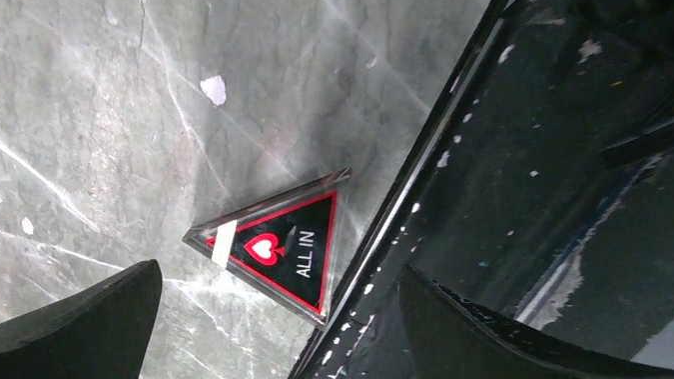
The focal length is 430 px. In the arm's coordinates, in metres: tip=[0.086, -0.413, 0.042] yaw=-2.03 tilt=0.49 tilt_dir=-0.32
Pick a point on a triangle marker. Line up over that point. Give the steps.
Triangle marker: at (269, 241)
Spot straight below the gripper: (284, 245)
Gap right in the picture ≈ -0.005 m
Gap up in the picture ≈ 0.002 m
Picture right, in the arm's axes = (cos(yaw), sin(yaw)) = (cos(-2.03), sin(-2.03)) = (-0.443, -0.896)
Picture up, in the arm's axes = (-sin(yaw), cos(yaw)) = (0.896, -0.443)
Move = gap right × picture right + gap up × picture up = -0.005 × (-0.443, -0.896) + 0.002 × (0.896, -0.443) = (0.004, 0.004) m
Goal = tip + move = (0.086, -0.413) + (0.004, 0.004) = (0.090, -0.409) m
Distance to move = √(0.004² + 0.004²) = 0.006 m
Lined up before the move (within 0.02 m)? 0.006 < 0.02, so yes
